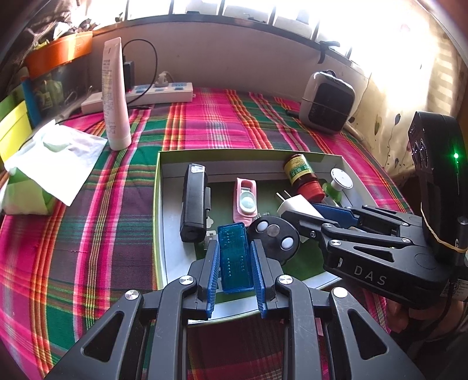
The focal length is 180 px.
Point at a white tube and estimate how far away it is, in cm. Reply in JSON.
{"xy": [114, 104], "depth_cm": 15.1}
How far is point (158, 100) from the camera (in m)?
0.300
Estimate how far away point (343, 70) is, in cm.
39.4
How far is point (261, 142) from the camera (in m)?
0.265
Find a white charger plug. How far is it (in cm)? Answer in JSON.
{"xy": [298, 203], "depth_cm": 15.9}
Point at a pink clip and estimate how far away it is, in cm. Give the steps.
Location: (244, 207)
Endpoints: (233, 202), (256, 202)
Size in the image = 256 - 233 = 23 px
True size ≈ 2.0 cm
Depth = focal length · true size / size in the image = 180 · 2.0 / 23 = 15.7 cm
